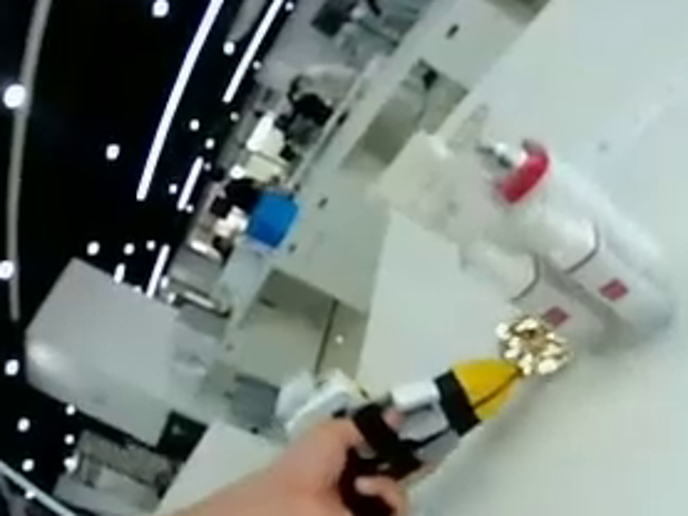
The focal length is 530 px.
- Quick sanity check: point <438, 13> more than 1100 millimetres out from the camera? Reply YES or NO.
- YES
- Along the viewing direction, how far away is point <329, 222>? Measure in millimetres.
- 2898 millimetres, roughly.
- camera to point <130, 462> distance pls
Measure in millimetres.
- The depth is 4710 millimetres.
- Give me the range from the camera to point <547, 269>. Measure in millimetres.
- About 300 millimetres.
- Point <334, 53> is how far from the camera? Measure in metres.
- Point <334, 53> sits about 5.663 metres away.
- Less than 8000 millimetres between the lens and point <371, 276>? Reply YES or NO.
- YES
